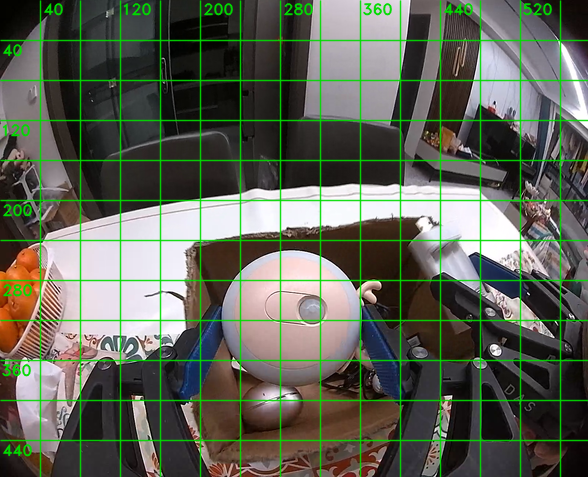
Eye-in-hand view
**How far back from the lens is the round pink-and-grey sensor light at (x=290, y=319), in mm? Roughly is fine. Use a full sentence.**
Measured from the camera, the round pink-and-grey sensor light at (x=290, y=319) is 90 millimeters away.

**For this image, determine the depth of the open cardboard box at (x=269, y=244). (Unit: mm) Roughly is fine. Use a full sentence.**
From the lens, the open cardboard box at (x=269, y=244) is about 173 millimeters away.

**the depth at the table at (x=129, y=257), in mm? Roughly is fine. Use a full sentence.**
The table at (x=129, y=257) lies at roughly 332 millimeters from the camera.

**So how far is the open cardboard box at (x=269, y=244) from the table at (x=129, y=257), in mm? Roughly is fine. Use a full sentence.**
The 3D distance between the open cardboard box at (x=269, y=244) and the table at (x=129, y=257) comes to 319 millimeters.

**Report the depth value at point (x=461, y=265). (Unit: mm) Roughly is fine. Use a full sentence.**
Seen from the camera, point (x=461, y=265) lies at a depth of 129 millimeters.

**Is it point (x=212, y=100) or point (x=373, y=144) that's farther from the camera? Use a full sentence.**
Between point (x=212, y=100) and point (x=373, y=144), the object deeper in the scene is point (x=212, y=100).

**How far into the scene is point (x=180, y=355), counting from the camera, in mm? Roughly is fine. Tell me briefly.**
From the lens, point (x=180, y=355) is about 70 millimeters away.

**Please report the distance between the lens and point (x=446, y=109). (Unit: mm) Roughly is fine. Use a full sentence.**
Judging by eye, point (x=446, y=109) is 1815 millimeters from the camera.

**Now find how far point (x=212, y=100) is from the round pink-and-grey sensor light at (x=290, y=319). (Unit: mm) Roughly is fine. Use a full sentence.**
A string stretched from the round pink-and-grey sensor light at (x=290, y=319) to point (x=212, y=100) would measure 3170 millimeters.

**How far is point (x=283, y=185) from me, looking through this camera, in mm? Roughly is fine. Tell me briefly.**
The scene depth at point (x=283, y=185) is 1604 millimeters.

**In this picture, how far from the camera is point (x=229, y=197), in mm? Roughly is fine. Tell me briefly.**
The distance from the camera to point (x=229, y=197) is 452 millimeters.

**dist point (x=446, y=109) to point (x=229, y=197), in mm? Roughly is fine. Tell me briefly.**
The distance from point (x=446, y=109) to point (x=229, y=197) is 2851 millimeters.

